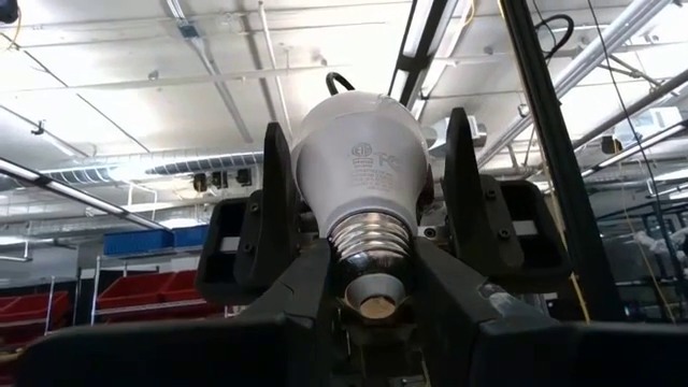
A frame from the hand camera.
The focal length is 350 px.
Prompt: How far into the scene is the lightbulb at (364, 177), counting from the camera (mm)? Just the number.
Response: 118

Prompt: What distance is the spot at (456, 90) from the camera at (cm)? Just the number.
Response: 356.3

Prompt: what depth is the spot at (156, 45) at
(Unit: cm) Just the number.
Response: 267.8

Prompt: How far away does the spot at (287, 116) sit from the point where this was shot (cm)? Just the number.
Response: 357.0

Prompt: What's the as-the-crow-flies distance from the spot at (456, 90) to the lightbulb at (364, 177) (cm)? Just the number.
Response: 378.2

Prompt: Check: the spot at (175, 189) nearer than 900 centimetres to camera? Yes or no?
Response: yes

